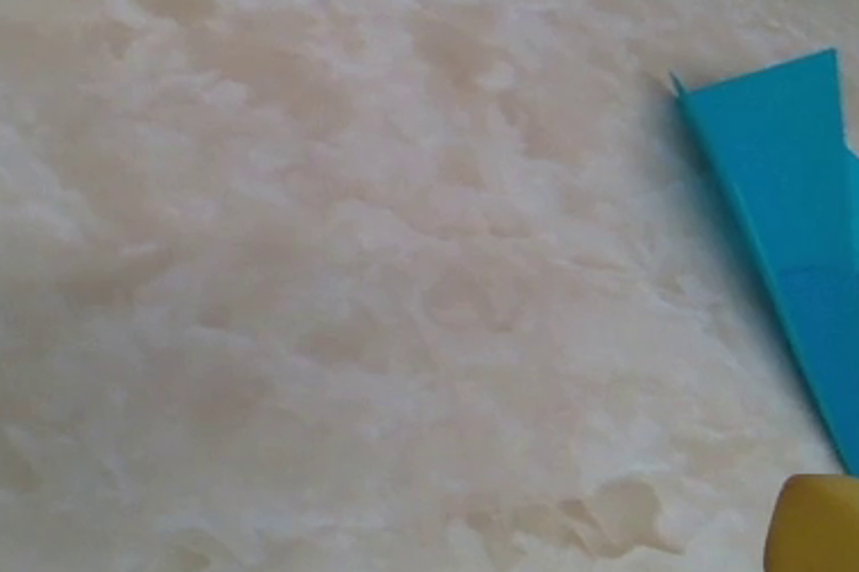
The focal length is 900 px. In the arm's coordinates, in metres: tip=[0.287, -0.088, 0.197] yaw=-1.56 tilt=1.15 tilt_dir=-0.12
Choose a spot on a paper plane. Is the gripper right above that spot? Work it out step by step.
Paper plane: pixel (832, 238)
Where the gripper would land: below the image
Error right in the image: about 0.267 m
Error up in the image: about 0.188 m
Image right, in the arm's axes = (cos(yaw), sin(yaw)) = (cos(-1.56), sin(-1.56)) = (0.011, -1.000)
Image up, in the arm's axes = (-sin(yaw), cos(yaw)) = (1.000, 0.011)
Move = error right * image right + error up * image up = 0.267 * (0.011, -1.000) + 0.188 * (1.000, 0.011) = (0.191, -0.265) m
Target = tip + move = (0.287, -0.088) + (0.191, -0.265) = (0.478, -0.353) m
Distance to move = sqrt(0.191^2 + (-0.265)^2) = 0.327 m
Lined up (within 0.02 m)? 0.327 >= 0.02, so no
